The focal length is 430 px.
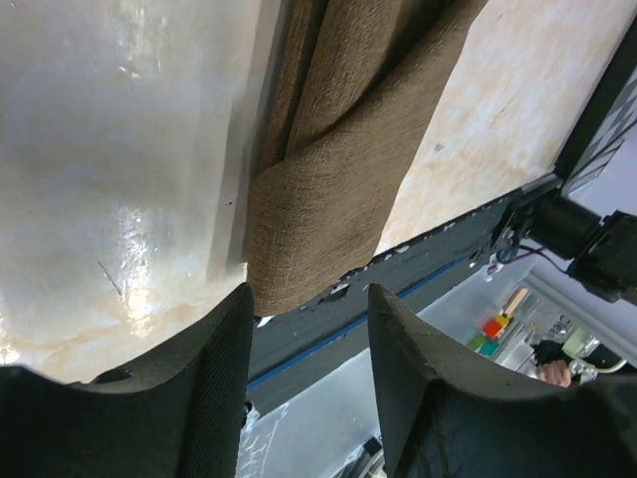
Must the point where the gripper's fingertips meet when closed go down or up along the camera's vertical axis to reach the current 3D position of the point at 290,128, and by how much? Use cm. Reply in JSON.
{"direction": "up", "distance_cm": 5.5}

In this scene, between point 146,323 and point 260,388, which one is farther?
point 260,388

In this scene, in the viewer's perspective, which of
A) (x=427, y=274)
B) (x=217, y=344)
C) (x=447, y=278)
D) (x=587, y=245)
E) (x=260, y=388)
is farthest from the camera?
(x=587, y=245)

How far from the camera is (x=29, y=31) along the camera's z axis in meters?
0.087

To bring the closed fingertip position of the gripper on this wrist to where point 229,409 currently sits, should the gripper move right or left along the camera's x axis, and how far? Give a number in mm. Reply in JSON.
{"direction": "left", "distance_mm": 17}

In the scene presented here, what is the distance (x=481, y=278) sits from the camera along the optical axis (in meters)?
0.556

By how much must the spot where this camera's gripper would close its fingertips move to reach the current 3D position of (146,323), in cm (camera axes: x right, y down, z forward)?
(-6.6, 1.4, 2.1)

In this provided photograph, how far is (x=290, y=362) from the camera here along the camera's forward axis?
0.953 ft

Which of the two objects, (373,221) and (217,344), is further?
(373,221)

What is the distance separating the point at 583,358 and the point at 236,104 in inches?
38.08

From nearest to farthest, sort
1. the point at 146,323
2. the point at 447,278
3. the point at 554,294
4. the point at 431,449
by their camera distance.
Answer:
the point at 431,449
the point at 146,323
the point at 447,278
the point at 554,294

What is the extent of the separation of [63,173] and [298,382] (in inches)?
9.73

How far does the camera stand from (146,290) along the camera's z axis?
15.9 cm

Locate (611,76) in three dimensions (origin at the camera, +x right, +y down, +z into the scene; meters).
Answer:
(0.266, -0.148, 0.391)

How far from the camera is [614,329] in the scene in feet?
2.620

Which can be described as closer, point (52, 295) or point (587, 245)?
point (52, 295)

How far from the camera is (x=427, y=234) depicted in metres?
0.336

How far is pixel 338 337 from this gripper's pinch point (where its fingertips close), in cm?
17.7

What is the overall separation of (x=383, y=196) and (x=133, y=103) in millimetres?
115

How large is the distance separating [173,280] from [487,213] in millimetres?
326

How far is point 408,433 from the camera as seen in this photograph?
0.082 meters

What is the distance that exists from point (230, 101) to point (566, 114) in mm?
373

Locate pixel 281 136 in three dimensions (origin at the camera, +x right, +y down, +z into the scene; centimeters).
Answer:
(-1.2, -3.3, 14.0)

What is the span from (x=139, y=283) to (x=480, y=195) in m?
0.297

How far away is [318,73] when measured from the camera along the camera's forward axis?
12.3cm

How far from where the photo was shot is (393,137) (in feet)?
0.532

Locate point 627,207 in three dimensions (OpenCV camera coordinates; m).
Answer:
(0.522, -0.053, 0.728)
